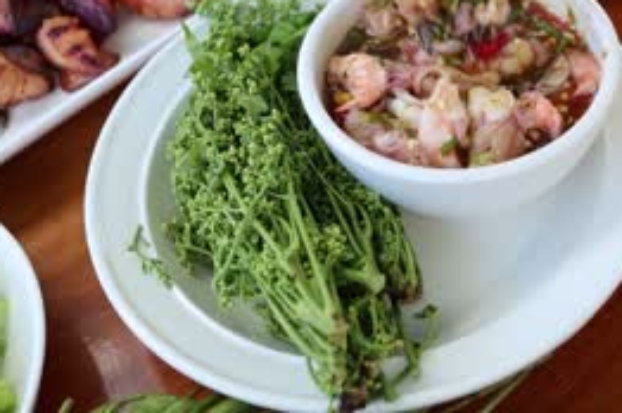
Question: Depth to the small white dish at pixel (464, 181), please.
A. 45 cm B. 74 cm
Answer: A

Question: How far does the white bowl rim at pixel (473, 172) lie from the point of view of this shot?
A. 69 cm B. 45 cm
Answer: B

